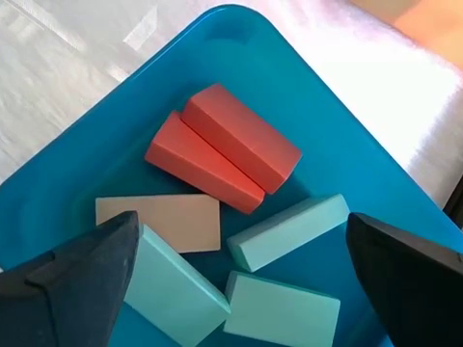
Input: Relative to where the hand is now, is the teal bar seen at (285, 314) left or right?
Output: Right, judging by the image.
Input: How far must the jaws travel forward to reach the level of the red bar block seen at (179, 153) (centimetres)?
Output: 4.5 cm or so.
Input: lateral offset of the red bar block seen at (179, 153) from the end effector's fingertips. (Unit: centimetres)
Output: Best guess: 2.8 cm to the left.
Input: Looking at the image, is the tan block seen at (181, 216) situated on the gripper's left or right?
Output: For the tan block seen at (181, 216), it's left.
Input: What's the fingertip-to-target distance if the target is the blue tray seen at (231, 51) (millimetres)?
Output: Distance is 78 mm.
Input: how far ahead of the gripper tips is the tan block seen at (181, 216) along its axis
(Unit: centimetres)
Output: 4.2 cm.
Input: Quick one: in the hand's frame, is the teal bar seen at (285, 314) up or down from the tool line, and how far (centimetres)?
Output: It's 7.0 cm down.
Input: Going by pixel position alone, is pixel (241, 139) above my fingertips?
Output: Yes.
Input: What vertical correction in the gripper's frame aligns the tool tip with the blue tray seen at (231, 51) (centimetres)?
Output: Go 5.7 cm up.
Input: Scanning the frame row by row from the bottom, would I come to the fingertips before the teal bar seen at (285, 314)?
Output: No.
